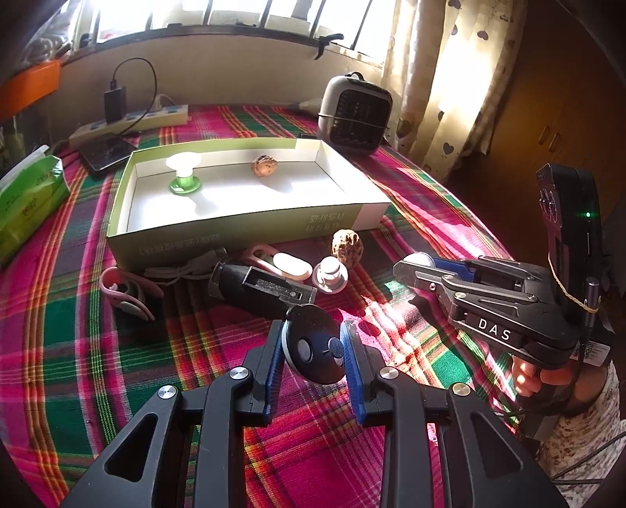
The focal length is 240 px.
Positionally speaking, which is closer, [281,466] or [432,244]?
[281,466]

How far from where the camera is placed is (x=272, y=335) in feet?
0.33

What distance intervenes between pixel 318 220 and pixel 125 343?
172 millimetres

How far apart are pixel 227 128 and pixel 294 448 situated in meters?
0.45

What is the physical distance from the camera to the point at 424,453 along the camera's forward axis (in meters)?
0.04

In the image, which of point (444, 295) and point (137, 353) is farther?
point (444, 295)

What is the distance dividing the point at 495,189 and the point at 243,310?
110.3 centimetres

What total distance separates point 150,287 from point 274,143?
0.741 ft

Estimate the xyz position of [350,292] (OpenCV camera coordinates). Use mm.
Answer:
(29, 20, 185)

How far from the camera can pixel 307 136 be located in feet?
1.27

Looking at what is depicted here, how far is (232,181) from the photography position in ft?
0.79

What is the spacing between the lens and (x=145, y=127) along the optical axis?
304 millimetres

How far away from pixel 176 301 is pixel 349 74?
0.43 m

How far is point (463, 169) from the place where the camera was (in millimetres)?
873

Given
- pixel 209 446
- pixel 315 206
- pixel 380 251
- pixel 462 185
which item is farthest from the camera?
pixel 462 185

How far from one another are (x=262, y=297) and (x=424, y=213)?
0.884ft

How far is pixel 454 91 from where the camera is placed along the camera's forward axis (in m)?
0.59

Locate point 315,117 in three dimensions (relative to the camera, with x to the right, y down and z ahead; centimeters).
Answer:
(0.8, -36.5, 51.3)

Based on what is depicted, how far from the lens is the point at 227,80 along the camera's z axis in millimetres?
429

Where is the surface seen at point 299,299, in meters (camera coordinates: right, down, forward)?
(-0.008, 0.020, 0.146)

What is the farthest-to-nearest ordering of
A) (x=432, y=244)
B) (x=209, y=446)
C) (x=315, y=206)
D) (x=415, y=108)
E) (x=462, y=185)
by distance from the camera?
(x=462, y=185) → (x=415, y=108) → (x=432, y=244) → (x=315, y=206) → (x=209, y=446)

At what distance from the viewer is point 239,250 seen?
176 mm

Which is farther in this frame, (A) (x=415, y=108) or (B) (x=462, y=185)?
(B) (x=462, y=185)
